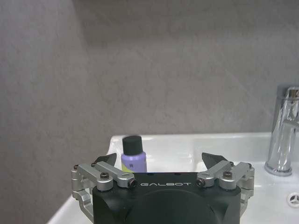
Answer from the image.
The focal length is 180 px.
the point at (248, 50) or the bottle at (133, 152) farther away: point at (248, 50)
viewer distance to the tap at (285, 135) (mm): 376
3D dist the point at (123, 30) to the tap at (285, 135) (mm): 425
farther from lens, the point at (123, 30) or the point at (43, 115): point at (43, 115)
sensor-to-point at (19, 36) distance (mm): 486
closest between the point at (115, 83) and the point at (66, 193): point at (115, 83)
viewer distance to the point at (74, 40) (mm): 467
